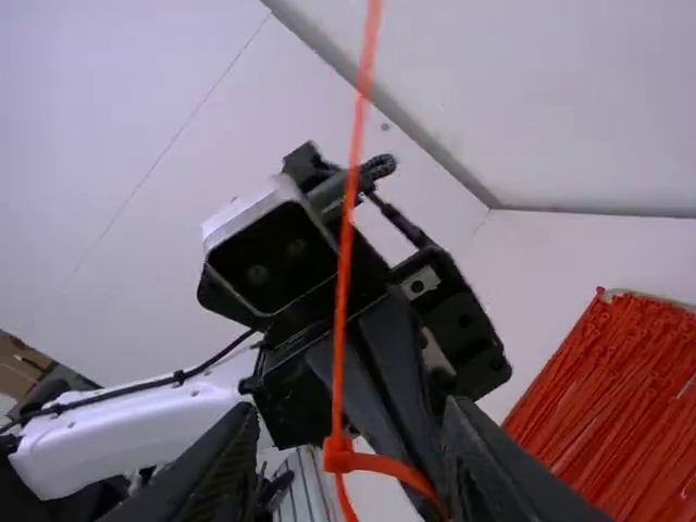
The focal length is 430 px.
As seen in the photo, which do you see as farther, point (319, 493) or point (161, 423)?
point (319, 493)

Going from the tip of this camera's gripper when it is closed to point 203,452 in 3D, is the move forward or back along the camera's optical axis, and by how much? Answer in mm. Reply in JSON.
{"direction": "back", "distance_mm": 26}

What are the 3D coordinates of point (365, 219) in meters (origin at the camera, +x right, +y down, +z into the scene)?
(0.035, -0.098, 0.897)

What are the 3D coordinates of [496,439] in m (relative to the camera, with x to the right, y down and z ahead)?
(0.025, 0.029, 0.071)

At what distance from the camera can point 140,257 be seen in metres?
0.812

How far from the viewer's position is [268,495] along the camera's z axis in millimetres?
841

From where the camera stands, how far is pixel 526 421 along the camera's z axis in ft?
1.738

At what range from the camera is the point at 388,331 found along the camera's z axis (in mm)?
162

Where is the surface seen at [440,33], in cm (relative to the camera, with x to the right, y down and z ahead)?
(12.9, -32.9, 59.8)

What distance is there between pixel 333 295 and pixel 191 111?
738 mm

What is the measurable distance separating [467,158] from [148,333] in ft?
2.404

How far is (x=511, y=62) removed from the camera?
0.553 m

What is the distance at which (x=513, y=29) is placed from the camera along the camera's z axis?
50.3 cm

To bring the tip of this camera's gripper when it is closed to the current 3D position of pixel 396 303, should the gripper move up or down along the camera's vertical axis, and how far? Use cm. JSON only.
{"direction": "up", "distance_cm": 2.0}

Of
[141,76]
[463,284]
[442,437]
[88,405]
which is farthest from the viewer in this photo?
[141,76]

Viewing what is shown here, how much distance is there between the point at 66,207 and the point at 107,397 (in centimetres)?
60.8

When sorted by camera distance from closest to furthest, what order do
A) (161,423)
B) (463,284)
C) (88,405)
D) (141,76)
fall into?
(463,284), (161,423), (88,405), (141,76)

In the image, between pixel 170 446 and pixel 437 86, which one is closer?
pixel 170 446

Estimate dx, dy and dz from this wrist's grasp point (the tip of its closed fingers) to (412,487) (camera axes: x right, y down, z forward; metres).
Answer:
(0.017, 0.027, 0.023)

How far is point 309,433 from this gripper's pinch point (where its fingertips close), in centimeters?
11.6

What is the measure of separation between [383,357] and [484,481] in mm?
87

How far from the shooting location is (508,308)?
70.5cm

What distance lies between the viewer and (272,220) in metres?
0.152

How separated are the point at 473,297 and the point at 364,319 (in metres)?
0.054

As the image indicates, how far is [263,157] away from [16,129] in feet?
1.408

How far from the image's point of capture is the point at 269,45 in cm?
81.0

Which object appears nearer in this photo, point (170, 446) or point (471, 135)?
point (170, 446)
